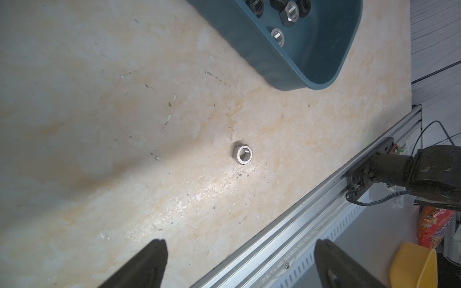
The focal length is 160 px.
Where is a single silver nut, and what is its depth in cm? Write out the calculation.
Pixel: (242, 154)
Opposite edges: (232, 153), (252, 154)
Span in pixels = sqrt((252 - 232)^2 + (154 - 153)^2) = 20 px
Actual span: about 2.7 cm
Distance from the camera = focal length * actual span / span in pixels = 160 * 2.7 / 20 = 21.6 cm
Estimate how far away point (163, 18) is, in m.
0.164
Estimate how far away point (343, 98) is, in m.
0.319
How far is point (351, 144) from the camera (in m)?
0.349
